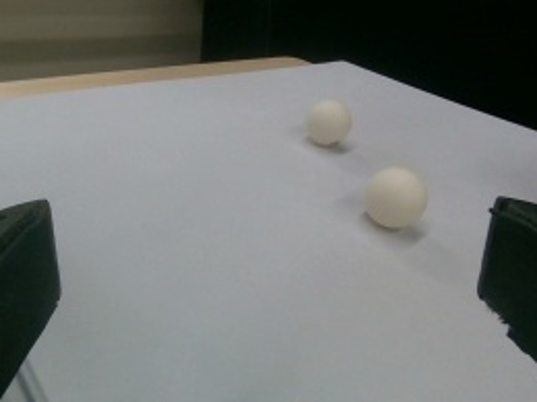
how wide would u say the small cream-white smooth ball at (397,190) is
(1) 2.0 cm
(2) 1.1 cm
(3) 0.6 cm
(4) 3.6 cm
4
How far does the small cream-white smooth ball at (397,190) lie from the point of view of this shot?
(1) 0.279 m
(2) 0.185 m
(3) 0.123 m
1
